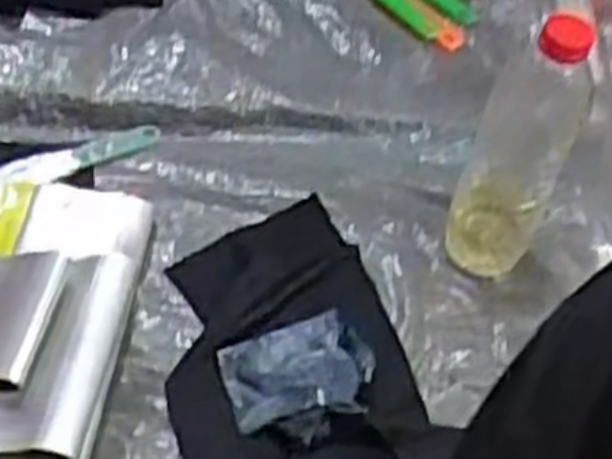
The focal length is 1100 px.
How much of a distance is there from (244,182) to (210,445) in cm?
23.0

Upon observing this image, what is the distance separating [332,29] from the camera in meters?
0.981

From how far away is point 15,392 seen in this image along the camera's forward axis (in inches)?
27.36

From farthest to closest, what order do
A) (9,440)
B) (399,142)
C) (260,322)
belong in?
(399,142)
(260,322)
(9,440)

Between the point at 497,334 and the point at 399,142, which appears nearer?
the point at 497,334

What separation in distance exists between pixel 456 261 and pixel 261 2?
0.298 metres

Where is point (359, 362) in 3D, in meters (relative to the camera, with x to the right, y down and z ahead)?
(0.037, 0.093, 0.778)

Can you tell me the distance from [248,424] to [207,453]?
35 mm

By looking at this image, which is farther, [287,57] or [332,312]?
[287,57]

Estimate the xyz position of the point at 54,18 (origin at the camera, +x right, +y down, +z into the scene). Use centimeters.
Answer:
(-22.1, -18.6, 96.2)

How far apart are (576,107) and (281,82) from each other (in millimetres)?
288

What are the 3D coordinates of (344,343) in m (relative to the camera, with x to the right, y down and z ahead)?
(0.027, 0.081, 0.787)

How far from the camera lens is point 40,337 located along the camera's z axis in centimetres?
70.1

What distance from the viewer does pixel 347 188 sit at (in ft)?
2.850

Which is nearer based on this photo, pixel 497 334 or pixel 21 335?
pixel 21 335

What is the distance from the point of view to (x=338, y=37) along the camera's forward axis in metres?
0.980

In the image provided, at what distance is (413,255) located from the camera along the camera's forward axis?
0.853 meters

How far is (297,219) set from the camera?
85.8 centimetres

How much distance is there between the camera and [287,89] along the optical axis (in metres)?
0.938

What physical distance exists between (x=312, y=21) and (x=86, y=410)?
0.431 metres

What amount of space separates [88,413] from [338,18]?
0.451m

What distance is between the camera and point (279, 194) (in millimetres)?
871

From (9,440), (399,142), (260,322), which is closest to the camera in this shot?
(9,440)
